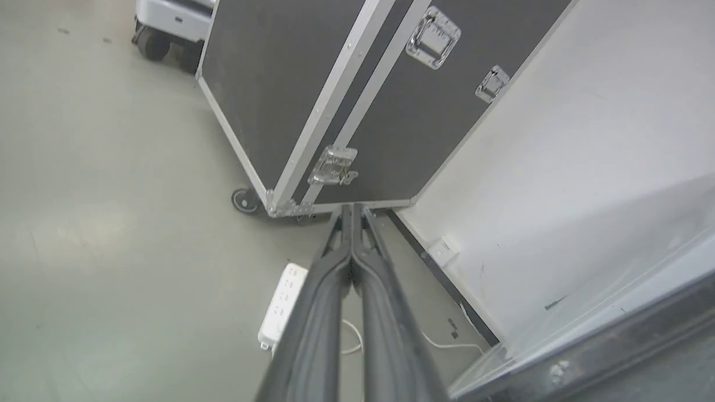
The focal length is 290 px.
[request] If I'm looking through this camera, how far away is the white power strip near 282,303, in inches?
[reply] about 30.3 inches
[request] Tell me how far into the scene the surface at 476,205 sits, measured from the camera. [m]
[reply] about 1.173 metres
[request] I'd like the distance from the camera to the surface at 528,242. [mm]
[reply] about 1036 millimetres
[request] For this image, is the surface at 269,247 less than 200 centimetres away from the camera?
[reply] yep
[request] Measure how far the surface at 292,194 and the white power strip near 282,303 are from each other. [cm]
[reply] about 30.4 centimetres
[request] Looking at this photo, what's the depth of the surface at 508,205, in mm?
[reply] about 1089 millimetres
